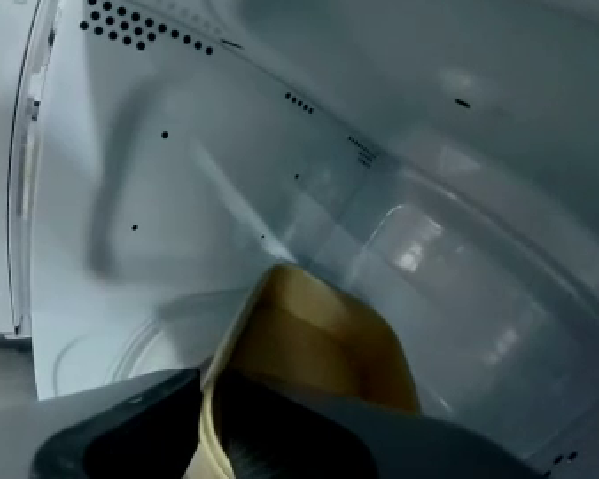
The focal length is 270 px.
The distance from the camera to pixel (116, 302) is 0.149 metres.
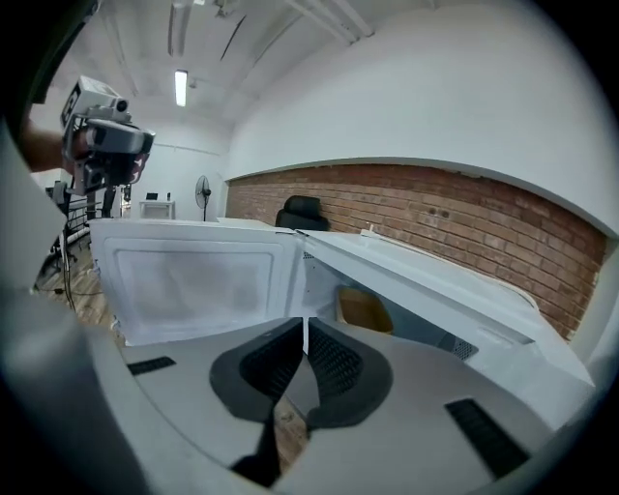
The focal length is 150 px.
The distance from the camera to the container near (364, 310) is 0.371 metres.
